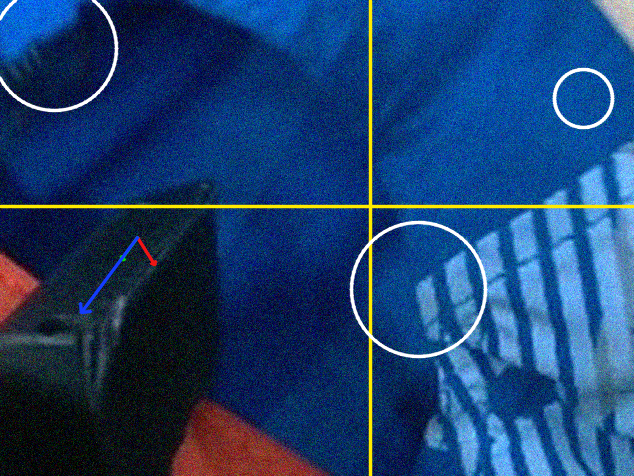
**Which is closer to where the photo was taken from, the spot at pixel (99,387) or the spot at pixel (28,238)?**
The spot at pixel (99,387)

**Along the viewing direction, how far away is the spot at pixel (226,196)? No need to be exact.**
About 4 inches

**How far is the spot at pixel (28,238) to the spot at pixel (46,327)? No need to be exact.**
About 2 inches

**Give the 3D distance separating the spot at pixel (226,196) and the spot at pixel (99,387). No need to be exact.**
About 2 inches

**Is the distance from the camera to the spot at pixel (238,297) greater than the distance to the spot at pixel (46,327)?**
Yes

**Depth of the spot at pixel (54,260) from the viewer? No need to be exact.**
About 4 inches

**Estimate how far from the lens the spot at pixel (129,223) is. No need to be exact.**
About 3 inches

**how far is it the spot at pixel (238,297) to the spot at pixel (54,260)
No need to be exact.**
About 1 inch

